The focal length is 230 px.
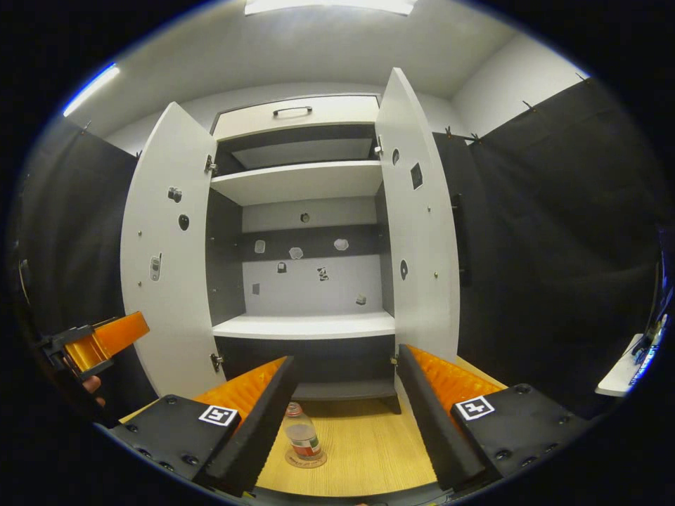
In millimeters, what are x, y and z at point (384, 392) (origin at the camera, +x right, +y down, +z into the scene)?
(131, 445, 509)

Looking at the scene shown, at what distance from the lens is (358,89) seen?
5.409 feet

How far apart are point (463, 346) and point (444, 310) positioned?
968 millimetres

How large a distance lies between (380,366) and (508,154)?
131.6cm

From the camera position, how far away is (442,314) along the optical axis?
0.899 feet

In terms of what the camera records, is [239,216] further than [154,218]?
Yes

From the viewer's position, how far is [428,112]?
166.4 cm

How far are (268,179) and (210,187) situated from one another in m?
0.176

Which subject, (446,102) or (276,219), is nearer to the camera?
(276,219)

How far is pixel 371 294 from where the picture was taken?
2.586ft

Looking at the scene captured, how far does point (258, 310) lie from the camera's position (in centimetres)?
77.7

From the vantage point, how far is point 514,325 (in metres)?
0.821

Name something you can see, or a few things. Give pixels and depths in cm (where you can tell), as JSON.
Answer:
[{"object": "wooden table", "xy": [367, 442]}, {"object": "bottle", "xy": [302, 436]}, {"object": "handle", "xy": [291, 109], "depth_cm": 54.3}]

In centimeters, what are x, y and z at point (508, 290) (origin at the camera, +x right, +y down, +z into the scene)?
(87.3, 21.2, 89.4)

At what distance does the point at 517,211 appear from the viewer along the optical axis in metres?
0.841

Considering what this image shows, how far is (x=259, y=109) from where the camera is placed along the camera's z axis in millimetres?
547

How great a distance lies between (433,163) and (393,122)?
0.228 metres

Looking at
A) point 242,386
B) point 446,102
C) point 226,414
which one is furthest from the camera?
point 446,102
